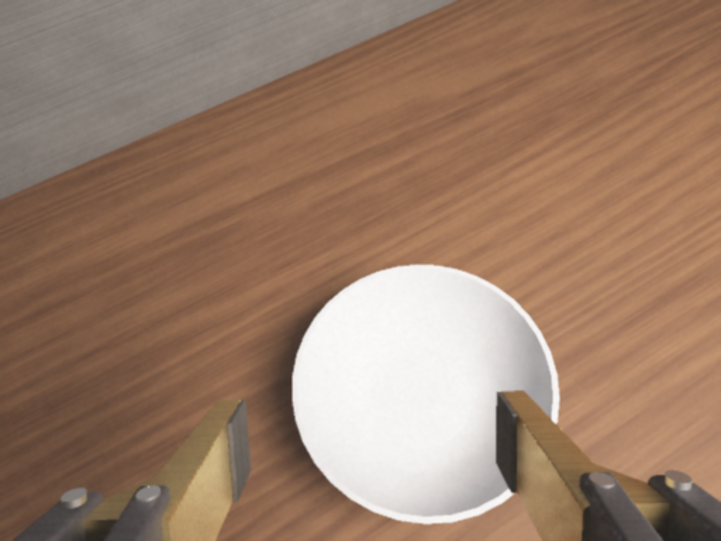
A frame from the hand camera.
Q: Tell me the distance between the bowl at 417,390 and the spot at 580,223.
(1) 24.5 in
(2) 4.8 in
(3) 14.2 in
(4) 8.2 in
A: 4
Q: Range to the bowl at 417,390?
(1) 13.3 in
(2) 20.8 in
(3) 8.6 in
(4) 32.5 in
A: 1
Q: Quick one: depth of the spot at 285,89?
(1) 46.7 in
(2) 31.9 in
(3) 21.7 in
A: 3
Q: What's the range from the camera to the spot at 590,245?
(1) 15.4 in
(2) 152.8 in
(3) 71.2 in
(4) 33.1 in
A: 1
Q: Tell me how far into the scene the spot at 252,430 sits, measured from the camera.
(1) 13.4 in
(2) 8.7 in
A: 1
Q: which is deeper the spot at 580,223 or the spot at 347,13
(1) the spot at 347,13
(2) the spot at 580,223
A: 1
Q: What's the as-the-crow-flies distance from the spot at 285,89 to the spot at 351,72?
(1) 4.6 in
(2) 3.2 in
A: 2
